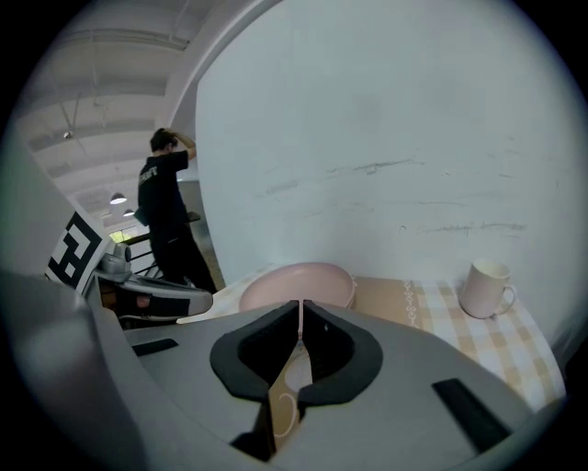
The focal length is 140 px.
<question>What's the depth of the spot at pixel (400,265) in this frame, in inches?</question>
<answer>11.7</answer>
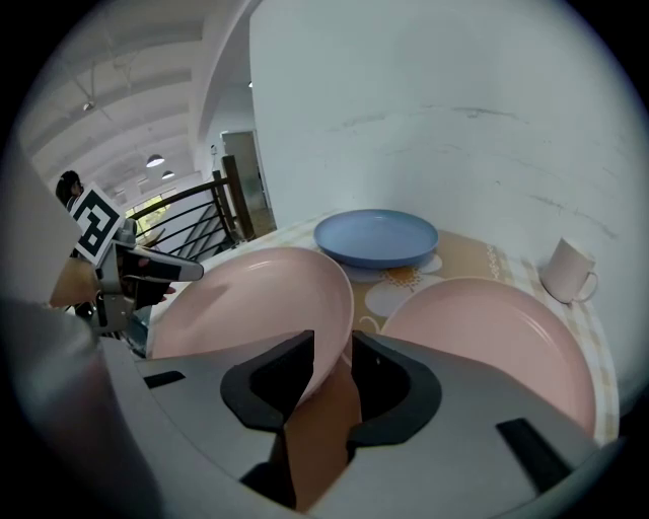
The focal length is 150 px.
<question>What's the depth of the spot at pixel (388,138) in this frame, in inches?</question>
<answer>12.6</answer>
